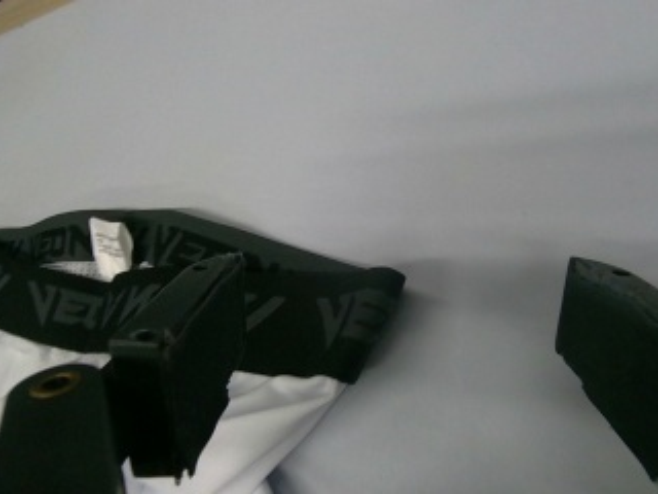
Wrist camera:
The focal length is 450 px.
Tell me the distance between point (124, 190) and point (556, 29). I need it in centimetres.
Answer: 21.7 centimetres
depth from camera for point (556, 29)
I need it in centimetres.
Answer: 14.3 centimetres
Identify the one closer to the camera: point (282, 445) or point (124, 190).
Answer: Point (282, 445)
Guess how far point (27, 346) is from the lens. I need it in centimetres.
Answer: 23.7 centimetres
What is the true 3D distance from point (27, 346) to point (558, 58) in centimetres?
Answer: 27.3 centimetres
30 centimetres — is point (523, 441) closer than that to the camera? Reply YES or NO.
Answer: YES
